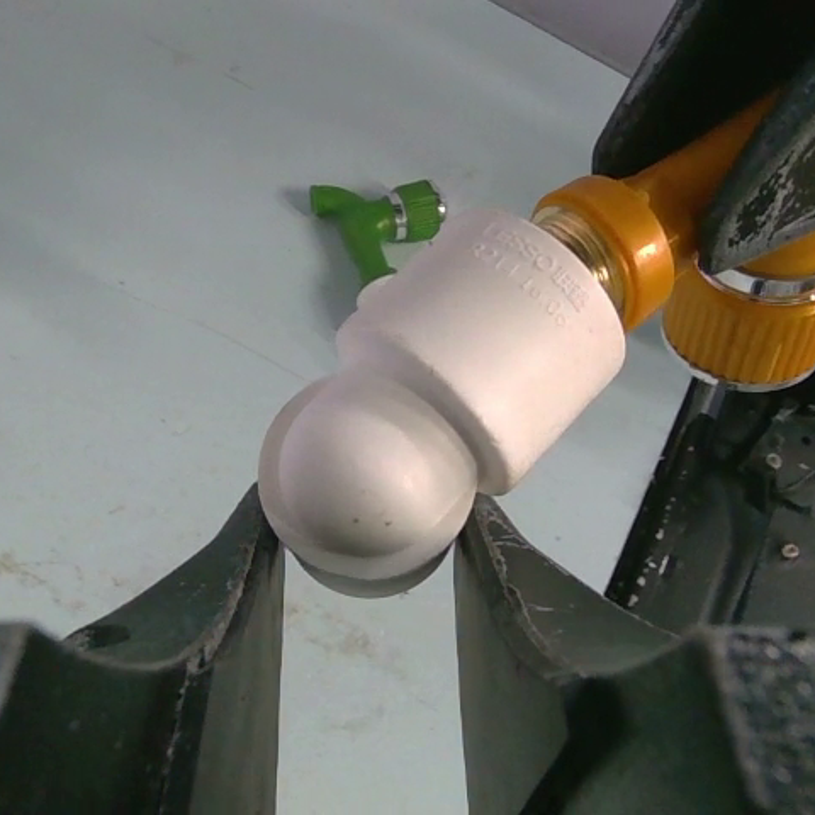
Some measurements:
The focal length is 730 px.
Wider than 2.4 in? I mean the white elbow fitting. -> no
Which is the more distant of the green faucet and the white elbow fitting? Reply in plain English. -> Looks like the green faucet.
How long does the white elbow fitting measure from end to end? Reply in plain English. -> 2.4 in or so.
